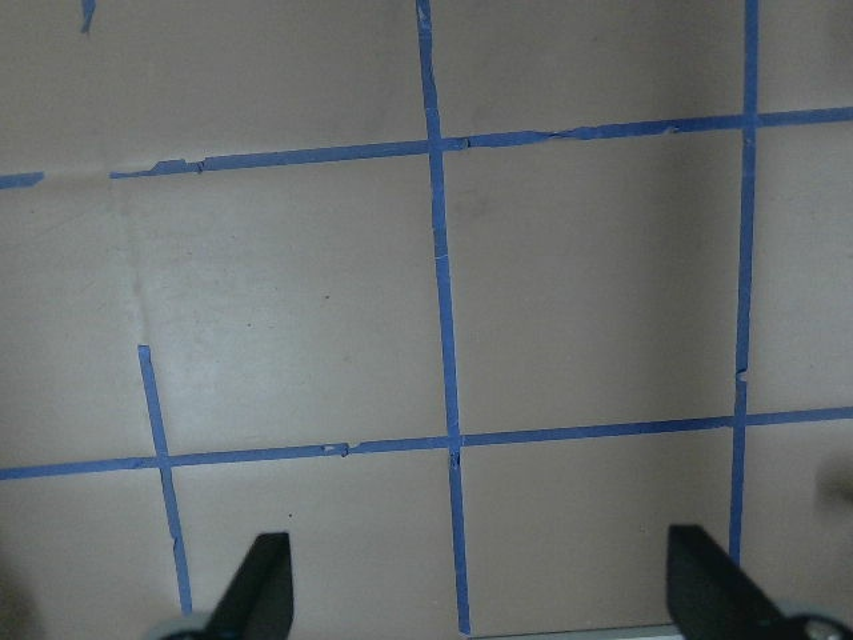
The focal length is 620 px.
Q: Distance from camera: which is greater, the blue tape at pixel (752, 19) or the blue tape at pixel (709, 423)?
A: blue tape at pixel (709, 423)
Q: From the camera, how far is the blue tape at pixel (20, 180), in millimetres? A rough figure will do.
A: 476
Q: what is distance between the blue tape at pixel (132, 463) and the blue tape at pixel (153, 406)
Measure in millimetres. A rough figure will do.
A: 57
